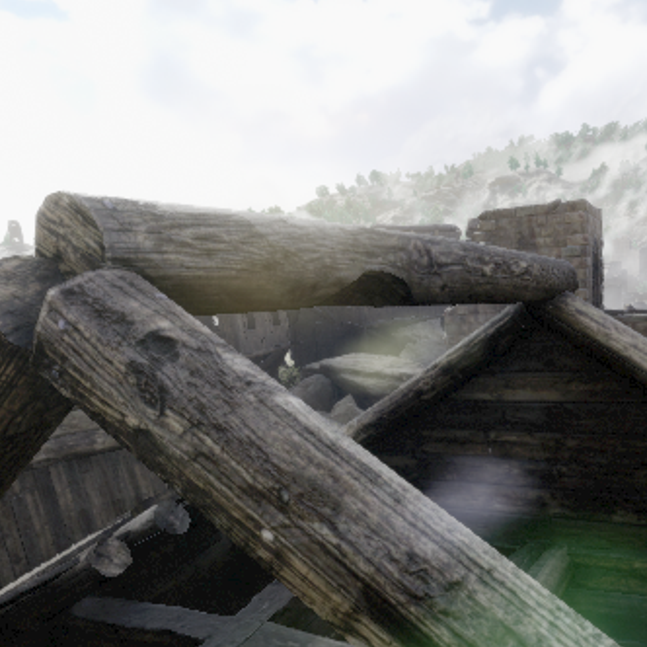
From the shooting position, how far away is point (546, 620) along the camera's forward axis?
1376 mm

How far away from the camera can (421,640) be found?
4.58 feet

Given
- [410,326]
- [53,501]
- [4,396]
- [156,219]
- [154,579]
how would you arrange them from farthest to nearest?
[410,326]
[53,501]
[154,579]
[156,219]
[4,396]

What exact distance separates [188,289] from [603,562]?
16.3 feet

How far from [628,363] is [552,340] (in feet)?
2.57

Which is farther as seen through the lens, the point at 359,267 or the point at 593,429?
the point at 593,429

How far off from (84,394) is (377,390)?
984 inches

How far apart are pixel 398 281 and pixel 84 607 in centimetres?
481

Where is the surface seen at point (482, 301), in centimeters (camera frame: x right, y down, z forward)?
(120, -16, 461)

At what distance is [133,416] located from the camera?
1867mm

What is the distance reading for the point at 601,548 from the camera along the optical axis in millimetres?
5591

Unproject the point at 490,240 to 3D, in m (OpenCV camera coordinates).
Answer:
(6.88, -3.33, 25.46)

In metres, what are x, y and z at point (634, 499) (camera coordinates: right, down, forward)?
(2.98, 1.67, 5.44)

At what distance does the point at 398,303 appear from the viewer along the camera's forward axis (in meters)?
3.83

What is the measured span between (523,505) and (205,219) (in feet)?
15.9

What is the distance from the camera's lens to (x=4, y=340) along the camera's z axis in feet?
6.90

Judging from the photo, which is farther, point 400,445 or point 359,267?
point 400,445

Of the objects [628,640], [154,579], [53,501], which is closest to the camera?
[628,640]

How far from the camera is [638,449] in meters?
5.41

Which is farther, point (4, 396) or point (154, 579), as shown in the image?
point (154, 579)

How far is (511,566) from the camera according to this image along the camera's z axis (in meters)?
1.53

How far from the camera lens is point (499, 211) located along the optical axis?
25169 millimetres

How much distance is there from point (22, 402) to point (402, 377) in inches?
974
